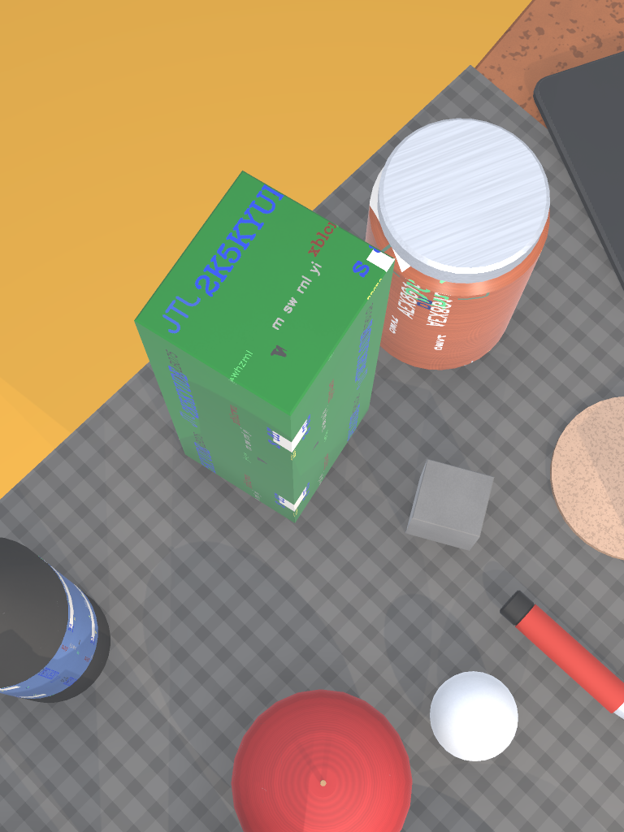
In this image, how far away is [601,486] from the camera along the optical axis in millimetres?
641

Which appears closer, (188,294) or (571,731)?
(188,294)

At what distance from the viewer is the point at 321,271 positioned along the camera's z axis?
1.507ft

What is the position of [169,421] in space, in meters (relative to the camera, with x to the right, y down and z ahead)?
(-0.077, 0.003, 0.654)

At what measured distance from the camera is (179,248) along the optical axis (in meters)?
1.515

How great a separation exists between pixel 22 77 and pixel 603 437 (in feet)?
3.836

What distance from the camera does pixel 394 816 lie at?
539 millimetres

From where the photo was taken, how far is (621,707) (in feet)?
1.967

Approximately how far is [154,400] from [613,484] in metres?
0.251

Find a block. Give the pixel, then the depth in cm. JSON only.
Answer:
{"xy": [449, 504], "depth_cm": 60.1}

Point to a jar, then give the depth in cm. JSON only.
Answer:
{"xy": [457, 238], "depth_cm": 54.0}

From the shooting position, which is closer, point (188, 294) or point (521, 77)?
point (188, 294)

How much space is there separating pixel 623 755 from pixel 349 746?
15.9 centimetres

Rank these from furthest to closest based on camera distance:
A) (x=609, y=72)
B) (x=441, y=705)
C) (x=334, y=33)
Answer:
(x=334, y=33) → (x=609, y=72) → (x=441, y=705)

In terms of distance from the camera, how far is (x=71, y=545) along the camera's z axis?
2.082 feet

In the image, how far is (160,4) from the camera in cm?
161.4

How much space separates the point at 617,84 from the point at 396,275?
0.775ft

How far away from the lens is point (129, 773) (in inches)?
23.72

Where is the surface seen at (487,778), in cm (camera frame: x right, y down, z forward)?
(8.8, 18.2, 60.3)
